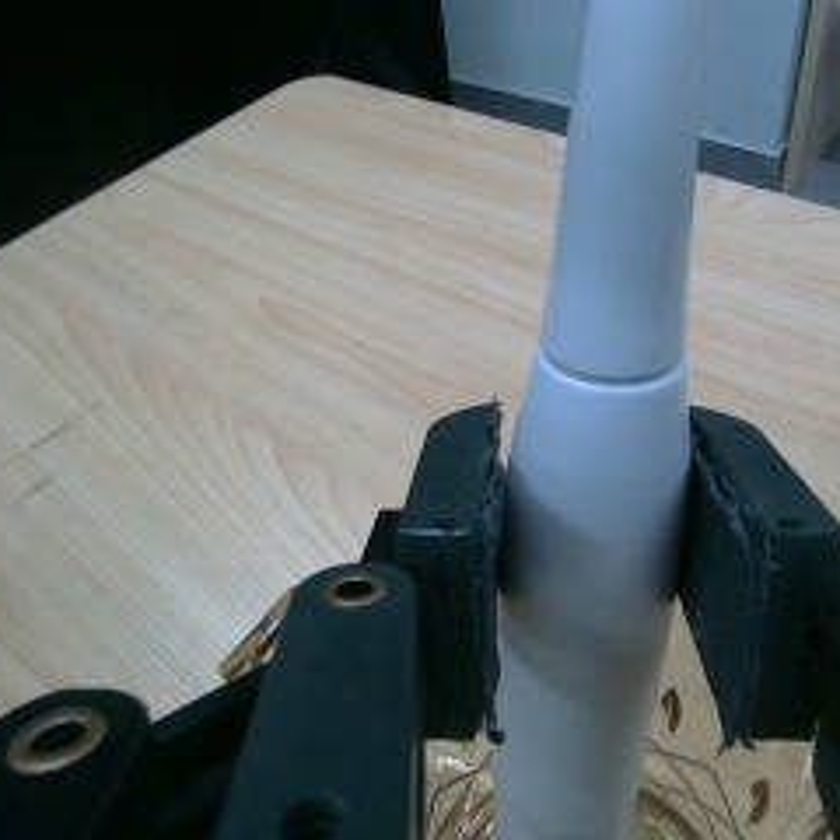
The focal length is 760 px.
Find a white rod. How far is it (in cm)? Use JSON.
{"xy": [600, 453], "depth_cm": 8.3}
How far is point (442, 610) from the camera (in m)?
0.075
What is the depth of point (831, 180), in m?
1.432
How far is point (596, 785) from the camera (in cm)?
10.6
